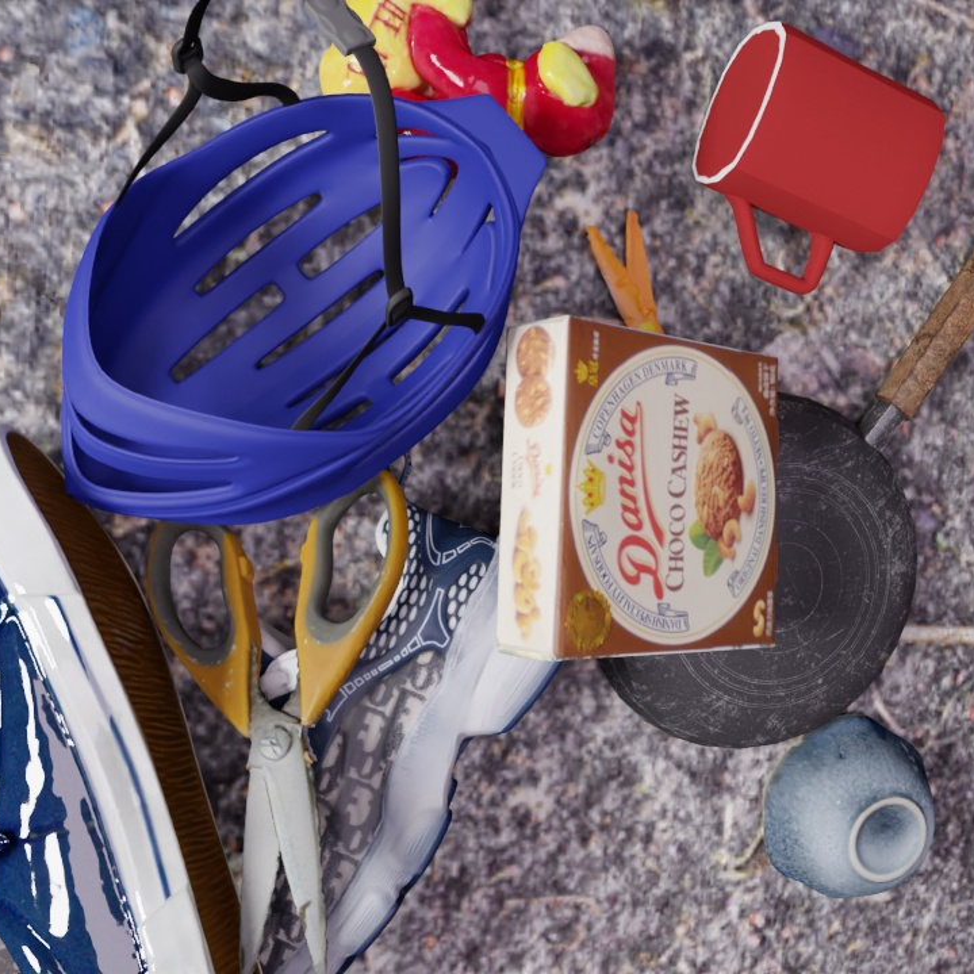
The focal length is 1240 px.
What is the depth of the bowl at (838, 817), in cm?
71.0
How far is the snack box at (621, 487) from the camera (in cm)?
56.8
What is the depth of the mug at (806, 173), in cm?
63.5
